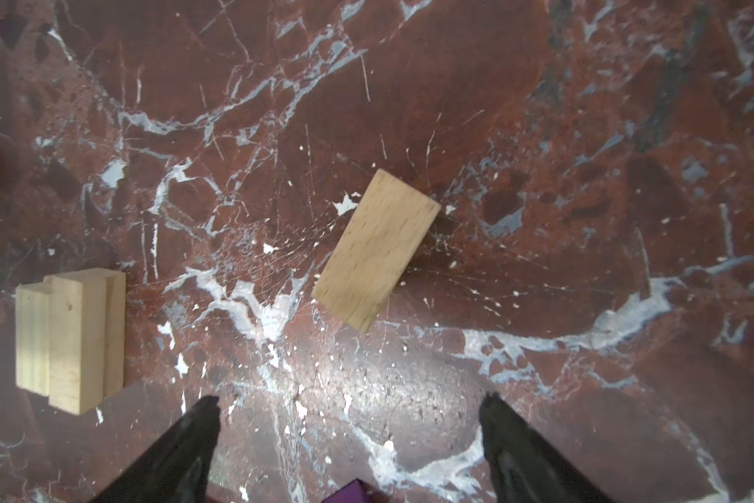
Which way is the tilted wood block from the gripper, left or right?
Right, judging by the image.
